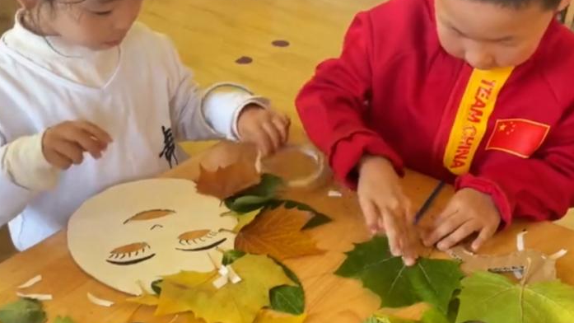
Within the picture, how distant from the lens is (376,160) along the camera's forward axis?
91cm

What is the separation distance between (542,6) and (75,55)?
59cm

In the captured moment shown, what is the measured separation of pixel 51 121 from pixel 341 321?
0.49 m

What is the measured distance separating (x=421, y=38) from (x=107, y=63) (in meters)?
0.44

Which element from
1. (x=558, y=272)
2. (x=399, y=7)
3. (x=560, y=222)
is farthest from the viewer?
(x=560, y=222)

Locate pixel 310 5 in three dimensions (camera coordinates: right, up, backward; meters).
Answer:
(0.11, 0.74, -3.50)

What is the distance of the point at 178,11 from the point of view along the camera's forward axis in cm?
330

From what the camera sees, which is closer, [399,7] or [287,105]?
[399,7]

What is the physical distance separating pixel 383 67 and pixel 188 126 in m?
0.32

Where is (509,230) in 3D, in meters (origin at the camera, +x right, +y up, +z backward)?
(0.26, -0.08, -0.87)

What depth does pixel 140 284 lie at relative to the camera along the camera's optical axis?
28.5 inches

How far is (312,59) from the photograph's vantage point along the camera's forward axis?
9.57 feet

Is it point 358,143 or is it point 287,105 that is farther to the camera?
point 287,105

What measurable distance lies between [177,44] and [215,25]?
0.31m

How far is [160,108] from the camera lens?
3.58ft

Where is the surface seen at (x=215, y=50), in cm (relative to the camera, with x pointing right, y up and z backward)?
(-29, 44, -294)

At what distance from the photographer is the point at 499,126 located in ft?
3.25

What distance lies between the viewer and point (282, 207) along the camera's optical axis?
859 millimetres

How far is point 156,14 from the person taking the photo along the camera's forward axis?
3.27 metres

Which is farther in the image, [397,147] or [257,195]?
[397,147]

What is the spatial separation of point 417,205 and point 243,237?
229mm

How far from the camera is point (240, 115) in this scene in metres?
1.02

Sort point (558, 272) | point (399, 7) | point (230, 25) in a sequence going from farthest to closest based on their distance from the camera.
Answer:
point (230, 25)
point (399, 7)
point (558, 272)
